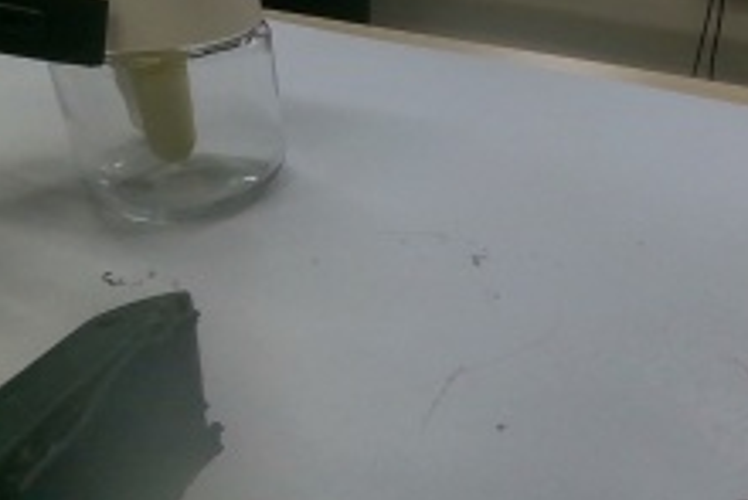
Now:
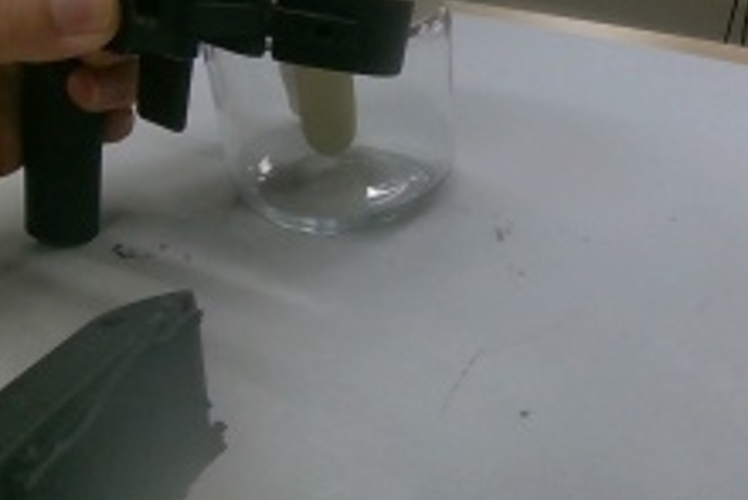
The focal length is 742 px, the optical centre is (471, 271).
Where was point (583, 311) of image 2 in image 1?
[555, 330]
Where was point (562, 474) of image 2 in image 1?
[536, 482]
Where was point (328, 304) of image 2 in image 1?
[311, 326]
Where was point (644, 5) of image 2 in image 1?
[615, 39]
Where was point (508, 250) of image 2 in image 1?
[483, 273]
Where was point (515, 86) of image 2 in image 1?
[489, 118]
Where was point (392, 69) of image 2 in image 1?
moved
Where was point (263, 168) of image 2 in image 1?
moved
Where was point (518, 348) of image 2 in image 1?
[494, 366]
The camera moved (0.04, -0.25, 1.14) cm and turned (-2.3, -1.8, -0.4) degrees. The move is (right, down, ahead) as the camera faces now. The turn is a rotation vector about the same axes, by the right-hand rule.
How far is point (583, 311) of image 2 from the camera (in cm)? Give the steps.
In image 1: (555, 330)
Lens distortion: small
Corrected for the turn = (555, 330) rotated by (2.3, 1.8, 0.4) degrees = (578, 301)
Disparity in y = 301 − 311 = -10 px
Pixels from centre = 301 − 271 = 30 px
Depth = (focal length × move down − pixels from centre × move ahead) / disparity = (742 × (-0.25) − 30 × 1.14) / (-10) = (-185.5 − 34.2) / (-10) = -219.7 / (-10) = 22.0 cm
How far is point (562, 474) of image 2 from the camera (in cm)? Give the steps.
In image 1: (536, 482)
Lens distortion: small
Corrected for the turn = (536, 482) rotated by (2.3, 1.8, 0.4) degrees = (557, 451)
Disparity in y = 451 − 474 = -23 px
Pixels from centre = 451 − 271 = 180 px
Depth = (focal length × move down − pixels from centre × move ahead) / disparity = (742 × (-0.25) − 180 × 1.14) / (-23) = (-185.5 − 205.2) / (-23) = -390.7 / (-23) = 17.0 cm
